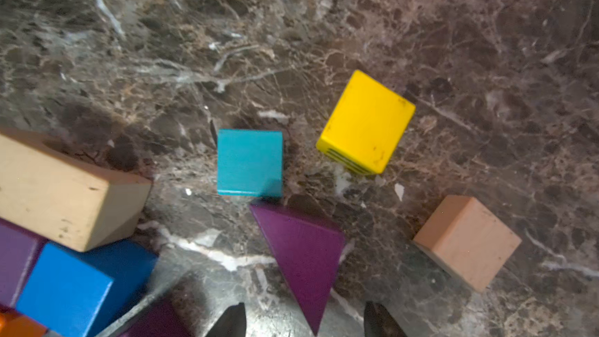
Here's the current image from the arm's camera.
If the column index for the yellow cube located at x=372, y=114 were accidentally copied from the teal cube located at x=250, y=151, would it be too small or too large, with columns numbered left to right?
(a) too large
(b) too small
b

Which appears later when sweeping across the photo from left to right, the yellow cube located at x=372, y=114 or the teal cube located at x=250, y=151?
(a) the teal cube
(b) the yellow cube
b

